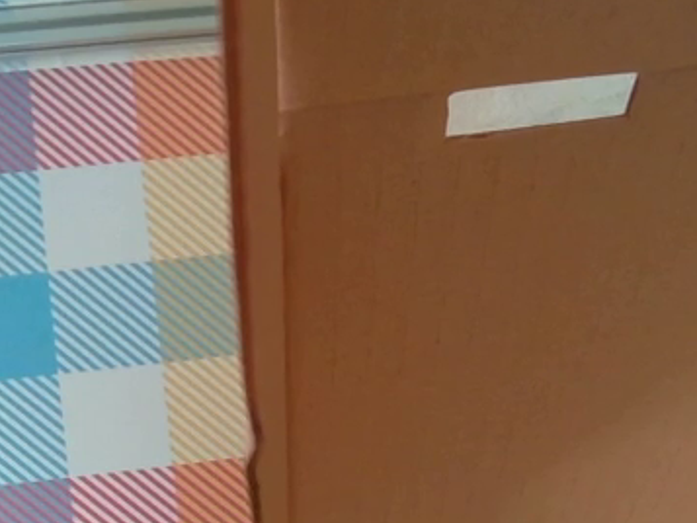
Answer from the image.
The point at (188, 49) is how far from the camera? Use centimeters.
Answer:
~67.3 cm
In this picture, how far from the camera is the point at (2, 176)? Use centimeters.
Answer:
~63.5 cm
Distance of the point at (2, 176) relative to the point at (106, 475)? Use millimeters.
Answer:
~269 mm
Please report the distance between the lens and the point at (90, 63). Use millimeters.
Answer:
~661 mm
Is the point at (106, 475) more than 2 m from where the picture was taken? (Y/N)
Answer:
N
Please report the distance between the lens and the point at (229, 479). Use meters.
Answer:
~0.634 m
